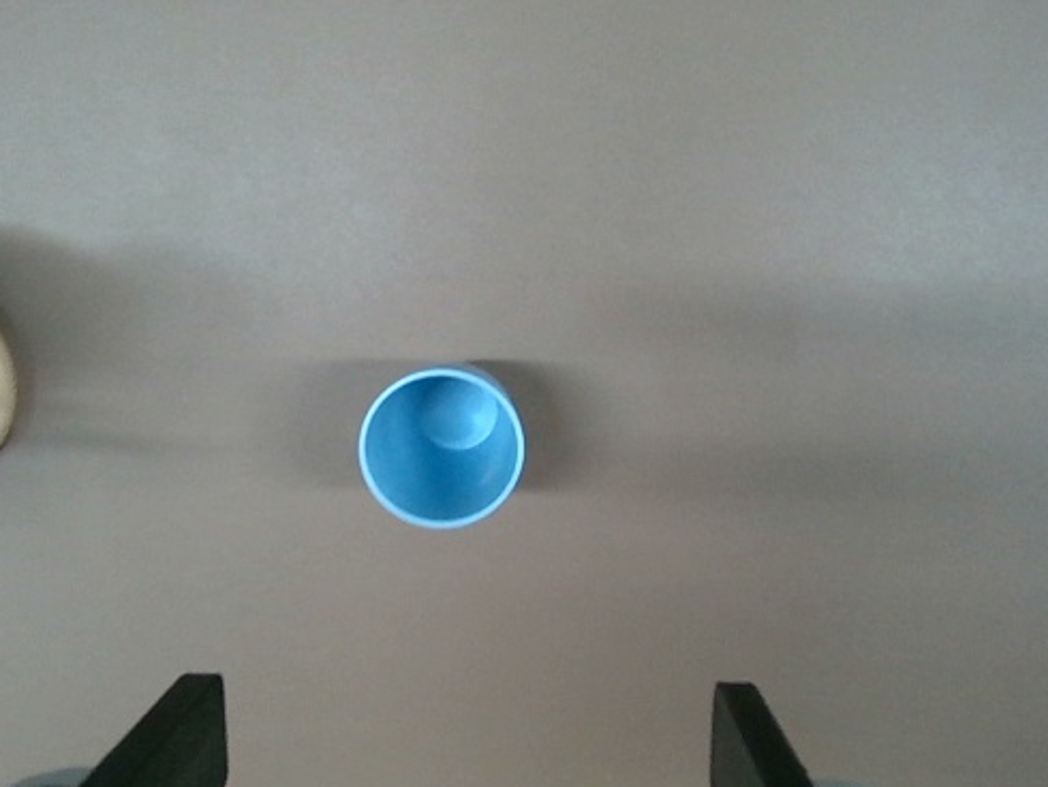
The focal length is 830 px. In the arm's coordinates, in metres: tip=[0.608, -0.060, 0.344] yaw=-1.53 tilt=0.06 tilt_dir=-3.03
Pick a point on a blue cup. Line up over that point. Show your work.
Blue cup: at (441, 437)
Where the gripper would land: (502, 445)
Offset right in the picture ≈ -0.037 m
Offset up in the picture ≈ 0.000 m
Picture right, in the arm's axes = (cos(yaw), sin(yaw)) = (cos(-1.53), sin(-1.53)) = (0.041, -0.999)
Picture up, in the arm's axes = (-sin(yaw), cos(yaw)) = (0.999, 0.041)
Move = offset right × picture right + offset up × picture up = -0.037 × (0.041, -0.999) + 0.000 × (0.999, 0.041) = (-0.002, 0.037) m
New position = tip + move = (0.608, -0.060) + (-0.002, 0.037) = (0.606, -0.023) m
Length of the move = √((-0.002)² + 0.037²) = 0.037 m
Already lined up (within 0.02 m)? 0.037 ≥ 0.02, so no
